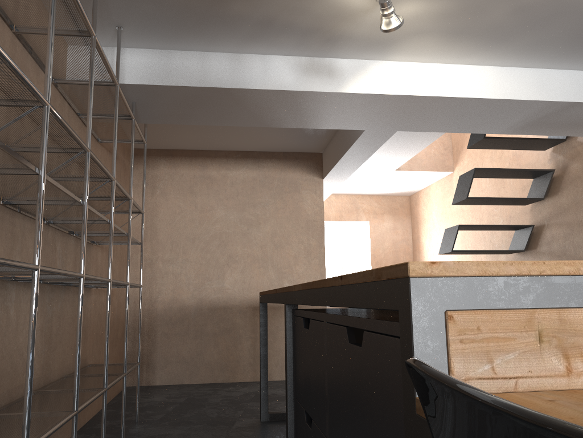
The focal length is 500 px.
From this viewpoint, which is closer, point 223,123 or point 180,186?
point 223,123

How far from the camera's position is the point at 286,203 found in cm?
581

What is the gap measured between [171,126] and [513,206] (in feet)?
12.3

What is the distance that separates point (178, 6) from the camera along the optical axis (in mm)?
2811

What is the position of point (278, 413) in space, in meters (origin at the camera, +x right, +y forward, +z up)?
(-0.09, 3.68, -1.42)

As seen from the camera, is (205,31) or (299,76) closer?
(205,31)

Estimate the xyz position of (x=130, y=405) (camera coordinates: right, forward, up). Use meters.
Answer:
(-1.37, 4.29, -1.59)

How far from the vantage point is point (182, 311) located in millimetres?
5460

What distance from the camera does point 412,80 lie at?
138 inches

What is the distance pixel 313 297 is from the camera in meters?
1.60

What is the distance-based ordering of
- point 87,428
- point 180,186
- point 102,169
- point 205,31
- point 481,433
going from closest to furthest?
point 481,433, point 102,169, point 205,31, point 87,428, point 180,186

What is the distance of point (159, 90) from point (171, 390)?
3.03 m

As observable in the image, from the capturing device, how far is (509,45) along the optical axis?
331 centimetres

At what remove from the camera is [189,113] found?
12.3 feet

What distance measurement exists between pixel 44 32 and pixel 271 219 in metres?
3.63

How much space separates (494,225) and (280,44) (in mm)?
3026

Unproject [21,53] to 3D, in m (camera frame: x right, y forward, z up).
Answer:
(-1.32, 2.47, 0.80)

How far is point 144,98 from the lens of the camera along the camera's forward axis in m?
3.47

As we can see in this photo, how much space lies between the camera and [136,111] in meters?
3.70

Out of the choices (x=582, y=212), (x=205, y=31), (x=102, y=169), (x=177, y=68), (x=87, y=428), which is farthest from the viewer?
(x=582, y=212)

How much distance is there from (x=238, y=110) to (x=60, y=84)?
123 cm

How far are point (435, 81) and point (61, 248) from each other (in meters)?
2.71

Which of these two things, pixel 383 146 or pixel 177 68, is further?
pixel 383 146
